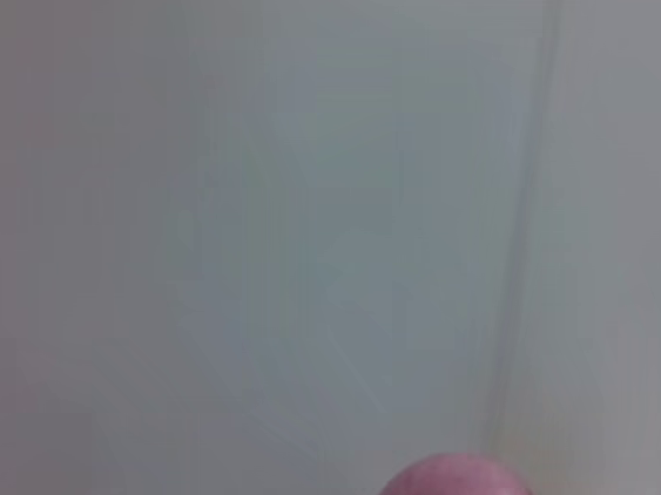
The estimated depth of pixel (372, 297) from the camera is 15 in.
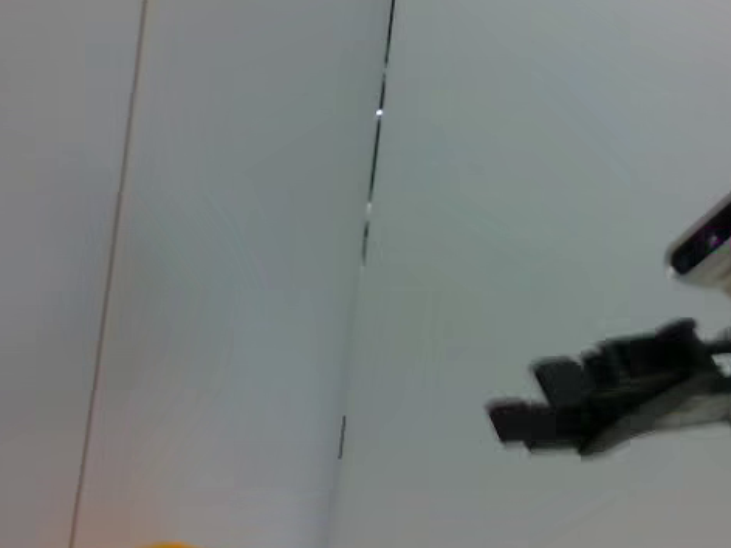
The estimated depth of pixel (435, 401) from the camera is 37 in.
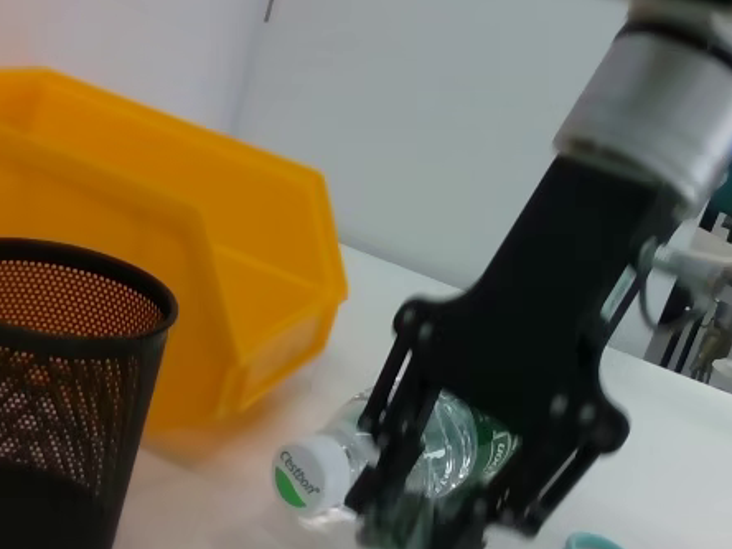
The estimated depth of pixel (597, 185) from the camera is 13 in.
